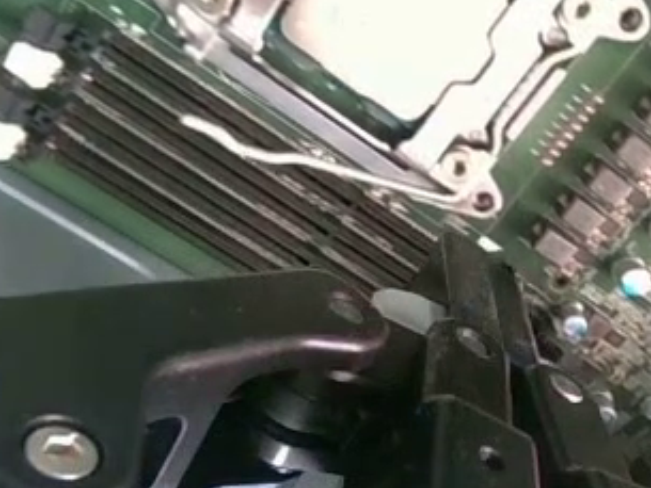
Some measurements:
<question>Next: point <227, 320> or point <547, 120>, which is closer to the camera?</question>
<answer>point <227, 320></answer>
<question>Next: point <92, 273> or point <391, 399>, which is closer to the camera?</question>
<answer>point <391, 399></answer>
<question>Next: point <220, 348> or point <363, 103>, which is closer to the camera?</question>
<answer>point <220, 348></answer>
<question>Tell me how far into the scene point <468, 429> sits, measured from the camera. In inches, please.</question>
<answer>3.6</answer>
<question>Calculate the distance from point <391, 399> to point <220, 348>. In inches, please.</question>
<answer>1.1</answer>
